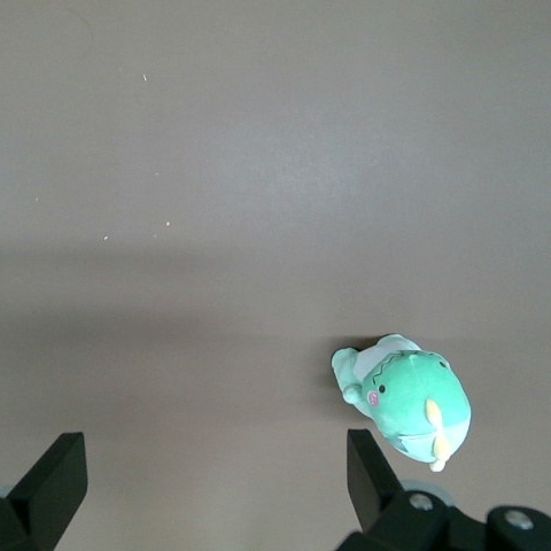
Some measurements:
1. Estimate depth: the green plush toy at 403,398. Tell me briefly.
It's about 0.434 m away.
2. How long is it, the green plush toy at 403,398? Tell me briefly.
My estimate is 0.156 m.
3. Would you mind estimating how wide the green plush toy at 403,398 is? Tell me briefly.
Roughly 0.097 m.
